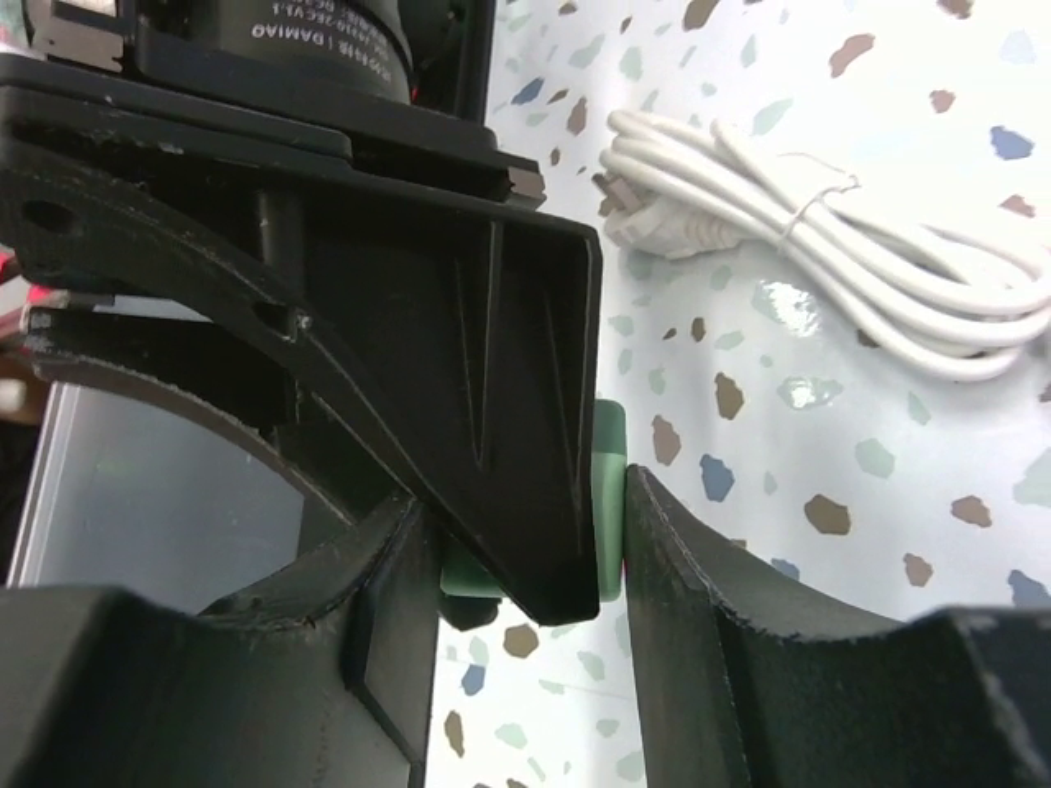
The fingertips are one hundred twenty millimetres off the work surface.
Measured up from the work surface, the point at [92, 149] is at two hundred thirteen millimetres.
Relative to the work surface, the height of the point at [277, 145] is one hundred ninety-one millimetres.
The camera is two hundred forty-one millimetres above the work surface.
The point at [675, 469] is zero millimetres above the work surface.
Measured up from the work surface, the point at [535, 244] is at one hundred forty-four millimetres.
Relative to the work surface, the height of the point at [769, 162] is thirty-eight millimetres.
